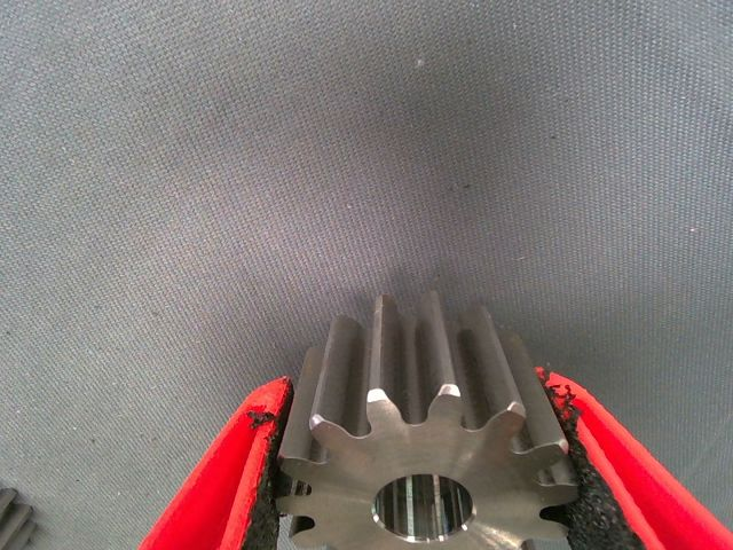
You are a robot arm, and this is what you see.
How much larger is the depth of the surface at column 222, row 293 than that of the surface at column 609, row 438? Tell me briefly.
Close to 3.9 cm.
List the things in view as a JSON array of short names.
["metal gear", "red and black gripper fingers", "grey woven surface", "ridged grey object at the edge"]
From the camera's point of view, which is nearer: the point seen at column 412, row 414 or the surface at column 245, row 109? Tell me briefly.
The point seen at column 412, row 414 is closer.
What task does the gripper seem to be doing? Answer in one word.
Grasping
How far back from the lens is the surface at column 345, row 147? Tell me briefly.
Roughly 9.4 cm.
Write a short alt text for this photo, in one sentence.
A metal gear is held between two red and black gripper fingers above a grey woven surface.
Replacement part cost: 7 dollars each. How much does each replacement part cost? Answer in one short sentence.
Each replacement part costs 7 dollars.
